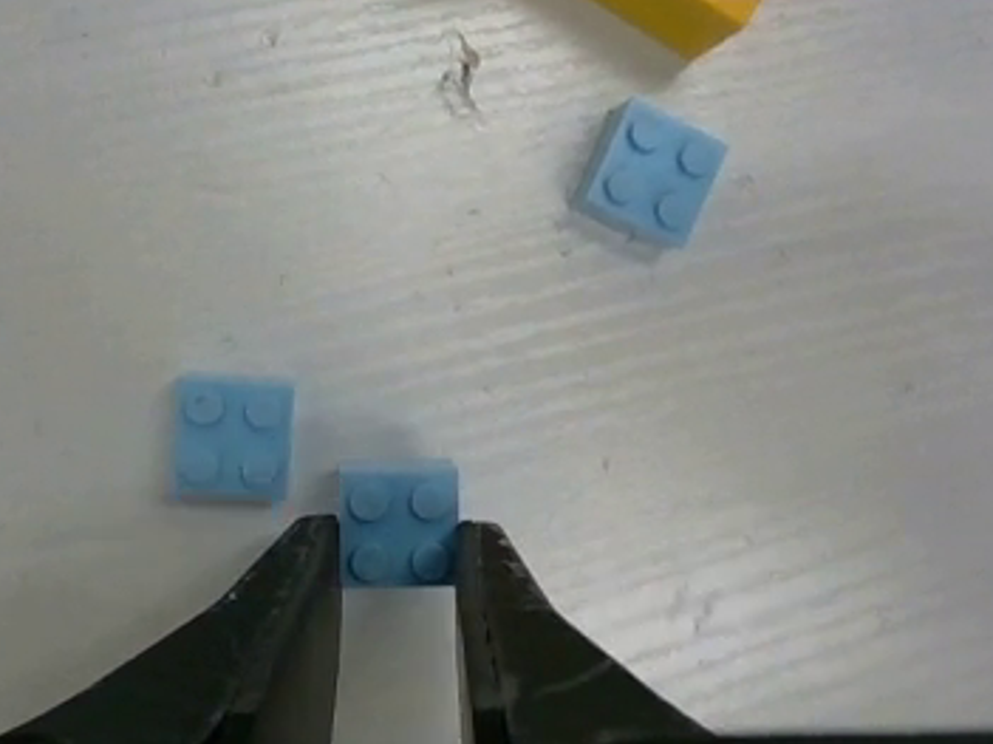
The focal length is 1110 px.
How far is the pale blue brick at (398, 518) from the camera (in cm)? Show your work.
Real span ≈ 1.6 cm
Endpoints: (398, 468), (398, 586)
Span in the image = 586 - 468 = 118 px
Distance = focal length × real span / span in the image = 1110 × 1.6 / 118 = 15.1 cm
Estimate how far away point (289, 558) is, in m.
0.126
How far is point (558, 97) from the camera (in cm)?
16.1
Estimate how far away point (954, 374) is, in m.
0.176
